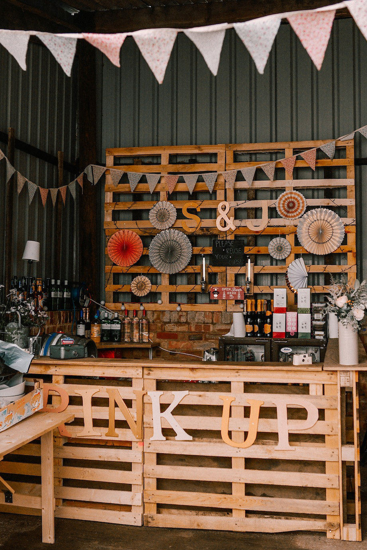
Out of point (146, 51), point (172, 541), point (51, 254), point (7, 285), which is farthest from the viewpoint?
point (51, 254)

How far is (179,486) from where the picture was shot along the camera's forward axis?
4.24 metres

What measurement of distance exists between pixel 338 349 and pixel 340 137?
2478 millimetres

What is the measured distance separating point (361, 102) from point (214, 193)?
6.10ft

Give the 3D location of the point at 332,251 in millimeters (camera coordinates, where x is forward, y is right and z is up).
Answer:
(6500, 1547, 242)

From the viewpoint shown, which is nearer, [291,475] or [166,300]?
[291,475]

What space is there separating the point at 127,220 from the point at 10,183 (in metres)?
1.93

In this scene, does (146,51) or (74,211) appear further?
(74,211)

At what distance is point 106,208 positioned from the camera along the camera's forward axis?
7060 millimetres

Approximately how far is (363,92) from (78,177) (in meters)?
3.25

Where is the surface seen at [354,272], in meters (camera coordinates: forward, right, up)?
(6.52, 1.78, 0.03)

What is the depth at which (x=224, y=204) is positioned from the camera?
22.2 feet

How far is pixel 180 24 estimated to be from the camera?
6571mm

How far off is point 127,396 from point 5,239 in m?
1.89

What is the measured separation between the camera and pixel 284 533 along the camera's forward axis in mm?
4130

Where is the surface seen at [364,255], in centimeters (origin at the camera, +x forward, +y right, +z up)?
(667, 193, 21)

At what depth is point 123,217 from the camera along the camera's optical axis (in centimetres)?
715

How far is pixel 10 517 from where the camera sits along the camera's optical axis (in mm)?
4373

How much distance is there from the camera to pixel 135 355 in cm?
682

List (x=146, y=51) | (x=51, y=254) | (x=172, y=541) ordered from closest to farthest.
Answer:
(x=146, y=51) < (x=172, y=541) < (x=51, y=254)

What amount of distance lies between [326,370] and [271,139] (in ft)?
11.7

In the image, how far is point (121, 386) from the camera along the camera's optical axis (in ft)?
14.0

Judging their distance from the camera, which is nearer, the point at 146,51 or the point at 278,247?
the point at 146,51
